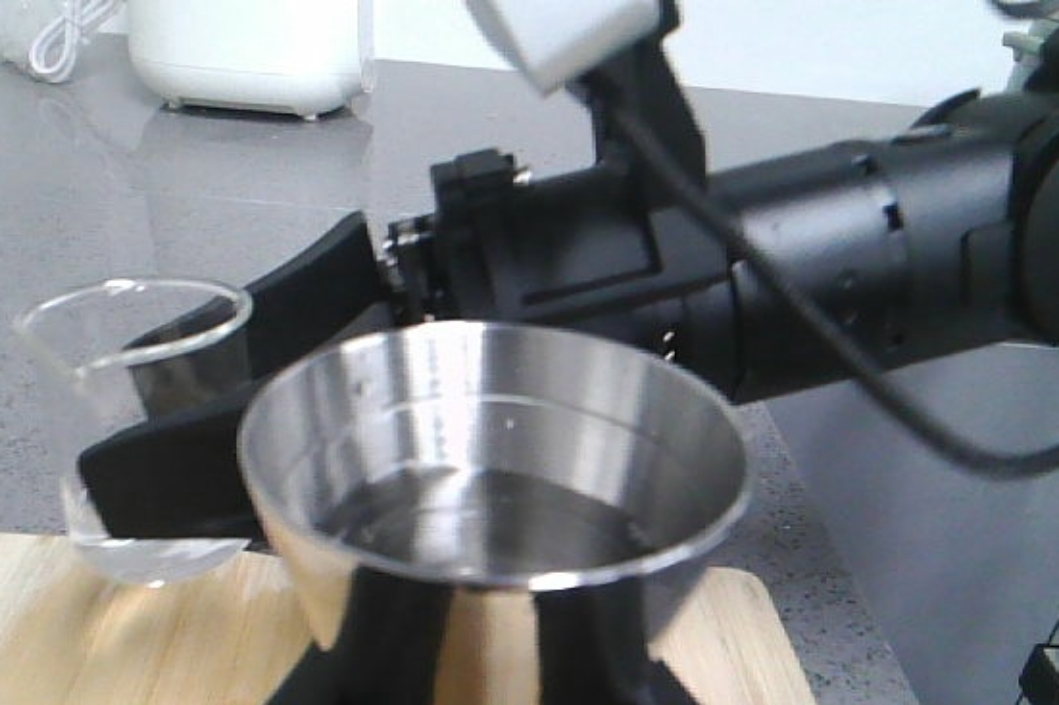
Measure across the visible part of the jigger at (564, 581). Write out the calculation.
Physical size ≈ 4.0 cm
Endpoints: (334, 668), (737, 517)
Size in pixels = √((737 − 334)² + (668 − 517)²) = 430 px
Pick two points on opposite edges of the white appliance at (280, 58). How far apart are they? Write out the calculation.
Physical size ≈ 20.9 cm
Endpoints: (131, 58), (371, 58)
Size in pixels = 371 − 131 = 240 px
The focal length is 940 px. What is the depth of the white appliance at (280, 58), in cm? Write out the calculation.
Depth = focal length × physical size / size in pixels = 940 × 20.9 / 240 = 81.9 cm
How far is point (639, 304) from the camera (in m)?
0.202
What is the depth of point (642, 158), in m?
0.189
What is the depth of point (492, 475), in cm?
11.4
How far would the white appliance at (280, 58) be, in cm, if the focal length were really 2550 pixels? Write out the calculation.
Depth = focal length × physical size / size in pixels = 2550 × 20.9 / 240 = 222.1 cm
